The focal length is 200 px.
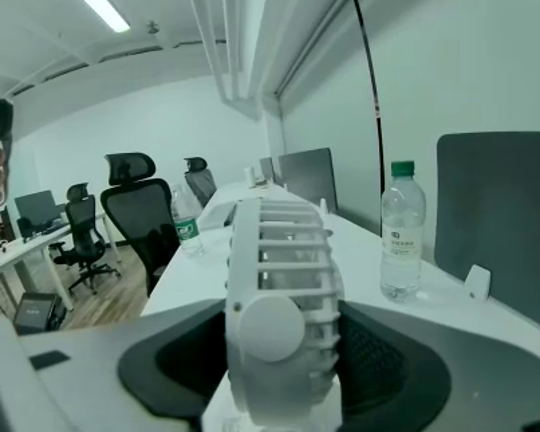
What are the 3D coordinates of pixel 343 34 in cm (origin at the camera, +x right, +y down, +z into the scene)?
(36.1, -92.4, 76.4)

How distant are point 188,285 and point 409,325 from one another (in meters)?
0.49

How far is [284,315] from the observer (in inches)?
2.72

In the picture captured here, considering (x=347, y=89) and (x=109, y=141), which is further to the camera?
(x=109, y=141)

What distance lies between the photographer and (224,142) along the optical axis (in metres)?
3.03

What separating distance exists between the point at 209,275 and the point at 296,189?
76.7 centimetres

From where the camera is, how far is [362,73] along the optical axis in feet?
2.44

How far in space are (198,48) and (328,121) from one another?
10.229 ft

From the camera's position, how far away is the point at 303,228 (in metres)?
0.10

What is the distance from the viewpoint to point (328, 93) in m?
1.09

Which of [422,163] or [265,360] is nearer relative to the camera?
[265,360]

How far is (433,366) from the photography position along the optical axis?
3.8 centimetres

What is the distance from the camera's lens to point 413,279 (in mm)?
265

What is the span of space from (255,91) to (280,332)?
3144mm

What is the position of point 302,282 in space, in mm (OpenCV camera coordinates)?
(14, 30, 87)

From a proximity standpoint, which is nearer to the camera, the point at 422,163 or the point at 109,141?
the point at 422,163

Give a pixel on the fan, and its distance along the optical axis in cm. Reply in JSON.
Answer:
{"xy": [276, 295], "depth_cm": 7.2}

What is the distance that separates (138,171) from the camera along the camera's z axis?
1.08 metres
